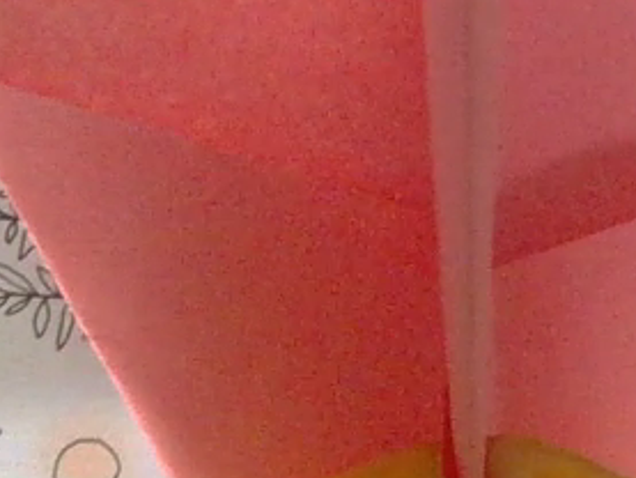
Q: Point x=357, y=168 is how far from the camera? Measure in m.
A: Roughly 0.082 metres.
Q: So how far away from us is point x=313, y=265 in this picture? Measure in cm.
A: I'd say 8.5 centimetres.
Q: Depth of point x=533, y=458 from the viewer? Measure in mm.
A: Depth: 84 millimetres.
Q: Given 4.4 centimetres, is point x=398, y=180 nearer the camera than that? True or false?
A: false
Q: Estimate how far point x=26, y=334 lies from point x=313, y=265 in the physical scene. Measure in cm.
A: Around 5.1 centimetres.
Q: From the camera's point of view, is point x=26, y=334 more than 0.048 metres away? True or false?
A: true
